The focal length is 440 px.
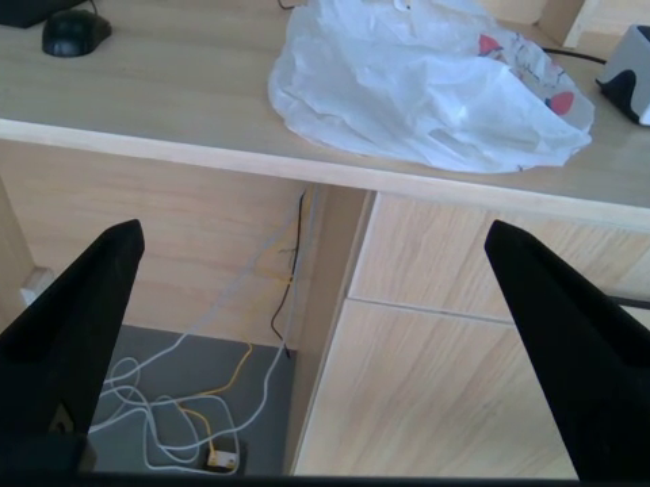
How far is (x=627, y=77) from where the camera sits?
503 mm

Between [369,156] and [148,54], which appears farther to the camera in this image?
[148,54]

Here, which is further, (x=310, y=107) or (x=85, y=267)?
(x=310, y=107)

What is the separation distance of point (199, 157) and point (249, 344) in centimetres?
102.1

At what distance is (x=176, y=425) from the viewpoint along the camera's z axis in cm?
109.9

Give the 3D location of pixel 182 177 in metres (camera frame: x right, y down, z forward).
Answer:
(-0.299, -0.138, 0.922)

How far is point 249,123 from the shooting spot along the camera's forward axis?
370 mm

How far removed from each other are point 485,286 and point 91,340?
38.3 centimetres

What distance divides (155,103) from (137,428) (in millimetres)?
974

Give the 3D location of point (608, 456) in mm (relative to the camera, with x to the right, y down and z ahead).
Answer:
(51, 39, 85)

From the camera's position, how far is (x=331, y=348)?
49.9 centimetres

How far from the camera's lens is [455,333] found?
1.531 ft

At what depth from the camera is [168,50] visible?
472 mm

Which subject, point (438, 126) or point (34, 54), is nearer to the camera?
point (438, 126)

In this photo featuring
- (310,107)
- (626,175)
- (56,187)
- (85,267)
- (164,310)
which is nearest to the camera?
(85,267)

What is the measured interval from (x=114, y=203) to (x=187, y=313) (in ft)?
1.27

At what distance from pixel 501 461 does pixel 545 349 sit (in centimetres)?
65.4

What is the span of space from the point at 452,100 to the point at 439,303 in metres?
0.21

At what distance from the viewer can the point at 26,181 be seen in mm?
939

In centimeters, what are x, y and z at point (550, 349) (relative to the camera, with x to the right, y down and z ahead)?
(5.1, 2.4, 10.5)

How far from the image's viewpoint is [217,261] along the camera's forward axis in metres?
1.08

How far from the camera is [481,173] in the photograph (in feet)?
1.16

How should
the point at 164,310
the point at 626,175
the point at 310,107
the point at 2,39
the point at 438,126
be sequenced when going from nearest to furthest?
the point at 438,126 → the point at 310,107 → the point at 626,175 → the point at 2,39 → the point at 164,310
